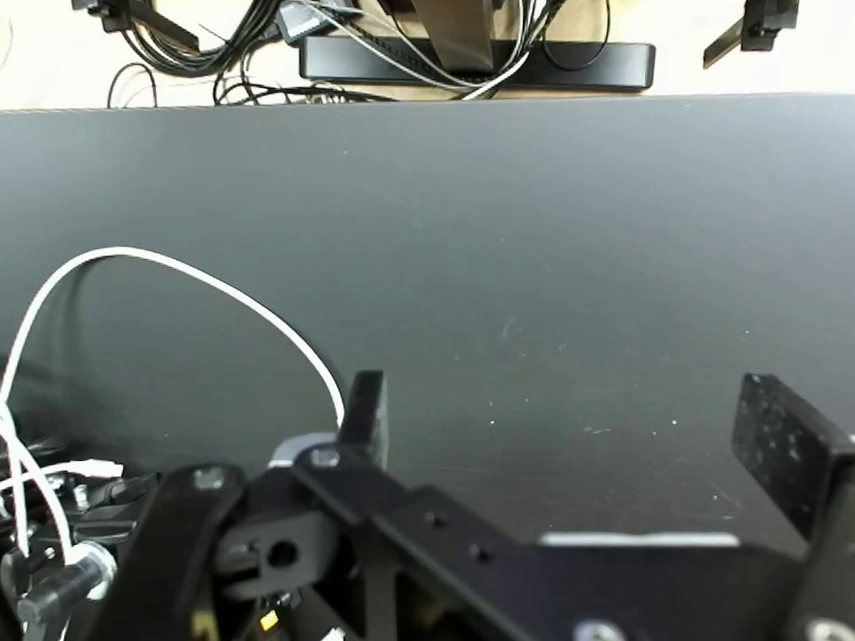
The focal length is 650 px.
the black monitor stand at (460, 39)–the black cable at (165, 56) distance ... 64.1 cm
